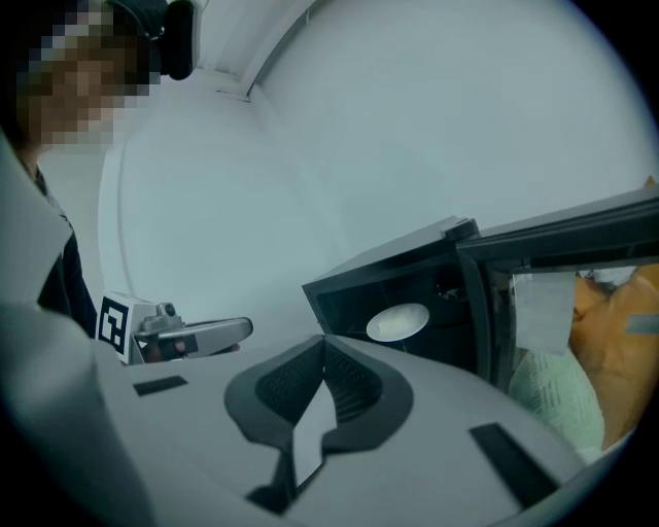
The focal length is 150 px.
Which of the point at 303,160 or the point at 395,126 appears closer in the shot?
the point at 395,126

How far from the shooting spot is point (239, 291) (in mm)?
596

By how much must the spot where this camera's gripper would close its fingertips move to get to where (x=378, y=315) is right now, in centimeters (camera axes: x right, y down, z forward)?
(13.6, 9.1, 28.4)

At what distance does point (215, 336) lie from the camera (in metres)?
0.138

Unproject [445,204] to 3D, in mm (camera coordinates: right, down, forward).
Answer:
(468, -231, 525)

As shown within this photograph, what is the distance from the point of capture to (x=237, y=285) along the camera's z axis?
1.962 ft

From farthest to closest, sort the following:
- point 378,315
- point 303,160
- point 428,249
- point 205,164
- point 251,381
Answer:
1. point 303,160
2. point 205,164
3. point 378,315
4. point 428,249
5. point 251,381

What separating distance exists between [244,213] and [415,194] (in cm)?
80.3

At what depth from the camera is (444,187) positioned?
0.506 m

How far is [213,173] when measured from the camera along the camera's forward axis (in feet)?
2.069

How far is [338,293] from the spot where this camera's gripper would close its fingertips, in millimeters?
318

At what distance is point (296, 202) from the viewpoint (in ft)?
3.128

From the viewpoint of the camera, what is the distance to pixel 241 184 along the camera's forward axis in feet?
2.389

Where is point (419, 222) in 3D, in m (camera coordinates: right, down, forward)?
(0.393, -0.169, 0.617)

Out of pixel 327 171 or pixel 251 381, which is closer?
pixel 251 381

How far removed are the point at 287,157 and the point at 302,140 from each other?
16.2cm

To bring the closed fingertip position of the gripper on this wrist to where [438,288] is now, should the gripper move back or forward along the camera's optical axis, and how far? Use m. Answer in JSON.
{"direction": "forward", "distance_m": 0.143}

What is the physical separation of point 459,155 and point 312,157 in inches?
29.64

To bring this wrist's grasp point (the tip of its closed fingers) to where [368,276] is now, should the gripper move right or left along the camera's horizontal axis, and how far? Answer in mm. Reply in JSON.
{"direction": "right", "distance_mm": 76}

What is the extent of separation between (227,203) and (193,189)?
0.179 meters

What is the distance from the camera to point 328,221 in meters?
0.900

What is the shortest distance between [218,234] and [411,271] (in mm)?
734

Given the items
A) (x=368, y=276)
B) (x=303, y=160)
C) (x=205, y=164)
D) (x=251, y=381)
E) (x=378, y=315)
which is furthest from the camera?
(x=303, y=160)

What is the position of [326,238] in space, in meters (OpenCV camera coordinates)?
(-0.018, -0.141, 0.944)

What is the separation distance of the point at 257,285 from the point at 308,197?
0.614 meters

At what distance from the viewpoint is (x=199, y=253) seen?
52.3 cm

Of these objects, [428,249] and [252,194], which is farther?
[252,194]
